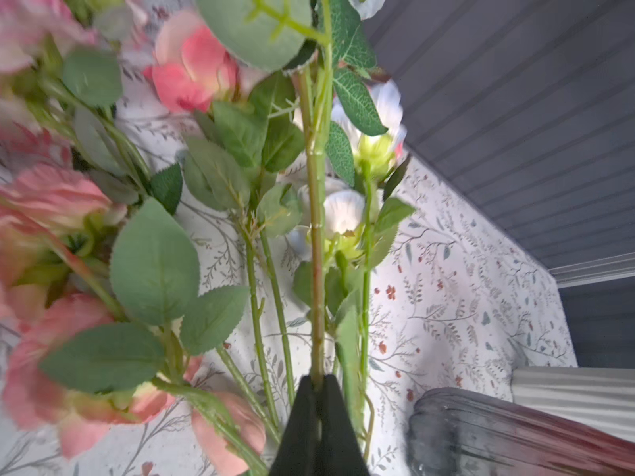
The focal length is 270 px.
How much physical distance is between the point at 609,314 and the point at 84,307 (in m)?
0.95

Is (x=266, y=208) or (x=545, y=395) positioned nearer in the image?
(x=266, y=208)

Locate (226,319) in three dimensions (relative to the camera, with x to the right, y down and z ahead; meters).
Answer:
(-0.048, 0.041, 0.142)

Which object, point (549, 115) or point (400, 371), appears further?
point (549, 115)

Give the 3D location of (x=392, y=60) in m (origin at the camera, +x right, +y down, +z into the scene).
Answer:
(0.105, -0.234, 0.376)

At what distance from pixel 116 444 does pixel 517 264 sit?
681 millimetres

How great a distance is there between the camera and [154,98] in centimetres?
21.5

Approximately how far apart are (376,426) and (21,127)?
1.053 ft

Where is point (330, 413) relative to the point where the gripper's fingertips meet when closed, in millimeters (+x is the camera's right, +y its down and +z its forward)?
(4, -5, -20)

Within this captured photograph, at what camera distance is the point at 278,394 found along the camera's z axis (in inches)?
7.97

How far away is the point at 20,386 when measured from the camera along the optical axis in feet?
0.33

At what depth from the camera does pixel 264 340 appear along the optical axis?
0.686 ft

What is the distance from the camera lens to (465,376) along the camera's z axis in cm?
34.5

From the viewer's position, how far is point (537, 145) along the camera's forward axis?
44.1 cm

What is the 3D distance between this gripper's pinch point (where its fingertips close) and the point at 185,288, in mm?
77

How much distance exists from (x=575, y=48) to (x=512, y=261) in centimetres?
36.1

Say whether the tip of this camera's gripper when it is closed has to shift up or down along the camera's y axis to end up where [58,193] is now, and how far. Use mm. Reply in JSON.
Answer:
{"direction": "up", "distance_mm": 69}

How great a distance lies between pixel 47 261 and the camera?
118mm

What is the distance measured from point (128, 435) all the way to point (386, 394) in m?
0.21

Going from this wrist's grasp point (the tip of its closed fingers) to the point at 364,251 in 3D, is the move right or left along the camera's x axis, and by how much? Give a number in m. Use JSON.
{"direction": "right", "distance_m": 0.039}

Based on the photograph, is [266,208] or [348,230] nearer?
[266,208]

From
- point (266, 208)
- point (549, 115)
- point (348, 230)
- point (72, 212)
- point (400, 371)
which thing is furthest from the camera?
point (549, 115)

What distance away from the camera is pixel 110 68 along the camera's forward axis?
159 mm

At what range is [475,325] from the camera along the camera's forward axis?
15.61 inches

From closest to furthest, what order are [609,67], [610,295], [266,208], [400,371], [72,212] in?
[72,212], [266,208], [400,371], [609,67], [610,295]

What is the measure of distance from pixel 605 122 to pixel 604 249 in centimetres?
38.3

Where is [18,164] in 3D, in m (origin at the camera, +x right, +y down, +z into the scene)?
(-0.175, -0.040, 0.156)
